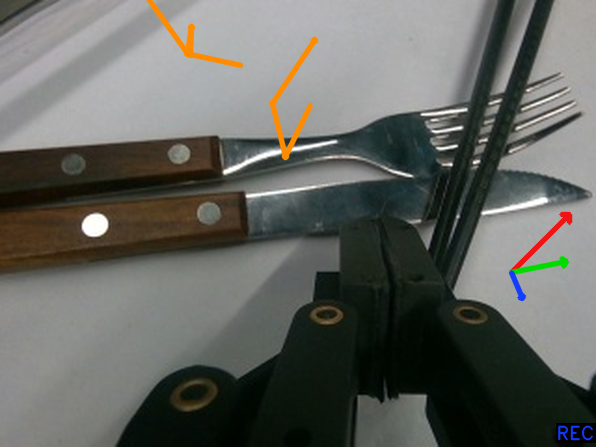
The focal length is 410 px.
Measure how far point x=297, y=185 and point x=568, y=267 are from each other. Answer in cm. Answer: 8.8 centimetres
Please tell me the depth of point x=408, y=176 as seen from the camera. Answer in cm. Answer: 12.2 centimetres
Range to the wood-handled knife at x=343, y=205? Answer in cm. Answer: 11.6 centimetres
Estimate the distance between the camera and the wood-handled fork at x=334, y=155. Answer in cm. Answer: 12.3 centimetres
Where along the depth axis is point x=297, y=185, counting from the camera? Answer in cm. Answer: 12.1 centimetres
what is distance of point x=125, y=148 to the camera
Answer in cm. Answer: 11.4 centimetres
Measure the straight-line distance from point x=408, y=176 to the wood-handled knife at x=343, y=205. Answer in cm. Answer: 2.4 centimetres
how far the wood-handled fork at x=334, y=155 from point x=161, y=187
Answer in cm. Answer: 5.1 centimetres
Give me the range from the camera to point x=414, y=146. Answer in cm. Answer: 12.6 centimetres
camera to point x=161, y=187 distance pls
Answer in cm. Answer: 11.6 centimetres
